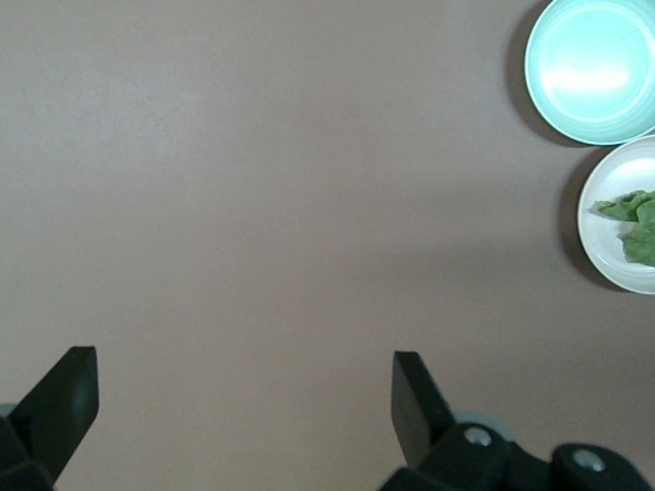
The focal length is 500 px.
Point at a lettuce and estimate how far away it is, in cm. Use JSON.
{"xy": [650, 227], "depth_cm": 61.8}
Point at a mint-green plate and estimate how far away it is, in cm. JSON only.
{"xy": [607, 60], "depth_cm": 61.2}
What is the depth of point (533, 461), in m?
0.104
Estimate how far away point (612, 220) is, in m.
0.628
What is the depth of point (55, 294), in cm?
65.5
